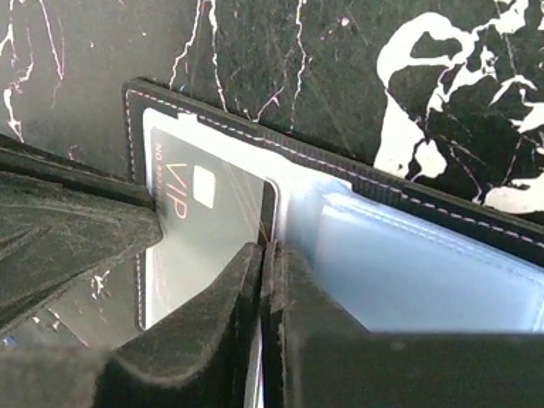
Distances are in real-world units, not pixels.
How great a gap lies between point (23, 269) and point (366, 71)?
0.364ft

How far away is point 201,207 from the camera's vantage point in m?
0.173

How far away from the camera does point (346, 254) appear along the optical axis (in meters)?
0.141

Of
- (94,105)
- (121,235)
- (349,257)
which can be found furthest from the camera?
(94,105)

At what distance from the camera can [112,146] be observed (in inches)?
7.86

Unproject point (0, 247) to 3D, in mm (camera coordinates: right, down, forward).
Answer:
(-73, 12, 153)

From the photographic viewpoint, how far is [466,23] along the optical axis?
10.6 cm

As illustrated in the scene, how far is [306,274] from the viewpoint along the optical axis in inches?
4.50

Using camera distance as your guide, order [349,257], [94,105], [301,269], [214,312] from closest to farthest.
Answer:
[214,312], [301,269], [349,257], [94,105]

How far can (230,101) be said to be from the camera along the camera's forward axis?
0.154 meters

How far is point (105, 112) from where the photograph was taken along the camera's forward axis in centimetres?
19.5

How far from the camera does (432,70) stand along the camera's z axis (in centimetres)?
11.4

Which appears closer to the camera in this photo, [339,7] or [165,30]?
[339,7]

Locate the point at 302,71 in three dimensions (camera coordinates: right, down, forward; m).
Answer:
(0.008, -0.032, 0.135)

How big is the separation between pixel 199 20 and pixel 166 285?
0.097 metres

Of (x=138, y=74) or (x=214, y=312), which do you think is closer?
(x=214, y=312)

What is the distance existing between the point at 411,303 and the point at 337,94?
5.3 cm

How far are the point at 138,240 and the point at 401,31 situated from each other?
0.105m

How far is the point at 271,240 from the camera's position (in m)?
0.160

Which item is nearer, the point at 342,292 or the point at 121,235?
the point at 342,292

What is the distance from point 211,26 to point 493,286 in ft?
0.314

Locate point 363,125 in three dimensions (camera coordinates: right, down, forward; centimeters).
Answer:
(2.1, -1.8, 13.0)
